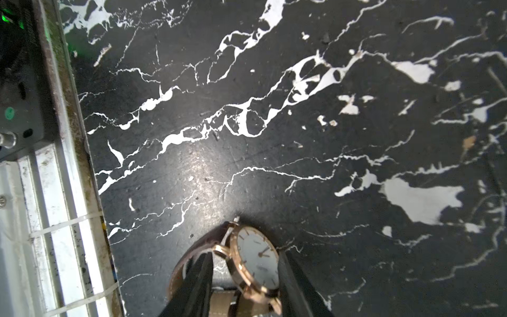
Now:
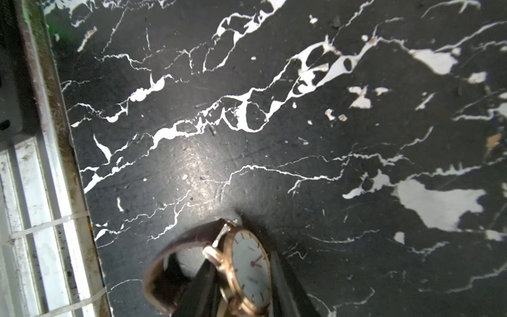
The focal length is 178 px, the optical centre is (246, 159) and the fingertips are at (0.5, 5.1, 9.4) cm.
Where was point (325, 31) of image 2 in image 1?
[316, 46]
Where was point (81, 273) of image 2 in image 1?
[95, 269]
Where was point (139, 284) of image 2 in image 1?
[149, 277]
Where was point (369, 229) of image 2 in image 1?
[359, 223]
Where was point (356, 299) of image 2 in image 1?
[348, 289]
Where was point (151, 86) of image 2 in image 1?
[160, 96]
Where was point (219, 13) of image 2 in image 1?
[221, 31]
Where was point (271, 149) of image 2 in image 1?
[269, 152]
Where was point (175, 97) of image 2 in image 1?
[182, 106]
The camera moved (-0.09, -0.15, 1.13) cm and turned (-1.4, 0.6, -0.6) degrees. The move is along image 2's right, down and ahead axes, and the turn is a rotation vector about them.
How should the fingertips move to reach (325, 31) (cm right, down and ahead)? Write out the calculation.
Same point in image 1: (316, 46)
Lens distortion: small
With the camera's turn undone = (316, 46) rotated by (1.4, -0.6, 0.6) degrees = (316, 41)
Disparity in y = 41 - 31 = 10 px
Pixels from centre = 41 - 159 = -118 px
Depth = (focal length * move down - pixels from centre * move ahead) / disparity = (178 * (-0.15) - (-118) * 1.13) / 10 = (-26.7 - (-133.34)) / 10 = 106.64 / 10 = 10.7 cm
Right of the camera: about 4.7 cm
Down from the camera: about -7.3 cm
From the fingertips = (right, down, depth) - fingertips = (4.7, -7.3, 10.7) - (0.5, 5.1, 9.4) = (4.2, -12.4, 1.3) cm
Would closing now pinch that exact spot? no
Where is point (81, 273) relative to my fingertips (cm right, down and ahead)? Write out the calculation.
Same point in image 1: (95, 269)
Lens distortion: small
With the camera's turn undone = (95, 269) rotated by (1.4, -0.6, 0.6) degrees = (93, 262)
Disparity in x = 93 - 81 = 12 px
Pixels from centre = 93 - 246 = -153 px
Depth = (focal length * move right - pixels from centre * move ahead) / disparity = (178 * (-0.09) - (-153) * 1.13) / 12 = (-16.02 - (-172.89)) / 12 = 156.87 / 12 = 13.1 cm
Right of the camera: about -12.2 cm
Down from the camera: about 7.8 cm
From the fingertips = (right, down, depth) - fingertips = (-12.2, 7.8, 13.1) - (0.5, 5.1, 9.4) = (-12.7, 2.7, 3.7) cm
Would closing now pinch that exact spot? no
